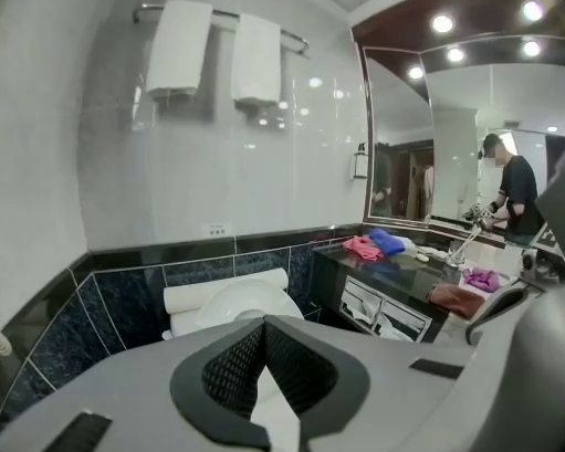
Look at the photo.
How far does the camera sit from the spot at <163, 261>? 419 millimeters
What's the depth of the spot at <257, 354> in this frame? 86 millimeters
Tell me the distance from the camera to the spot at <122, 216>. 337 millimeters
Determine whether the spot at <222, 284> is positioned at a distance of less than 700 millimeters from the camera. yes
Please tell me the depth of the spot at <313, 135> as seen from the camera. 616 millimeters
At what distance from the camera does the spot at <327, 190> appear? 710 millimeters
